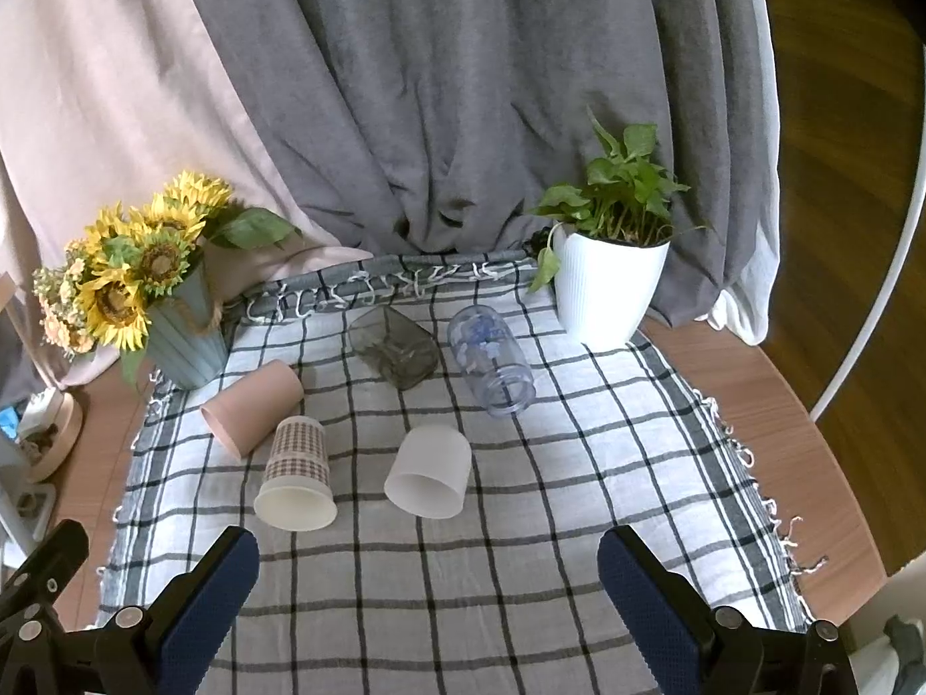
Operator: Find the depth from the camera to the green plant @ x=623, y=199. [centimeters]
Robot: ~37.9 cm
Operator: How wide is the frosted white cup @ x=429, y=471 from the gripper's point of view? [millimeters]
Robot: ~64 mm
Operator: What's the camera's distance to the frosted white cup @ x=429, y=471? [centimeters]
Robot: ~32.6 cm
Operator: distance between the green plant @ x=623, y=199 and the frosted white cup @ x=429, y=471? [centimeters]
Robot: ~36.1 cm
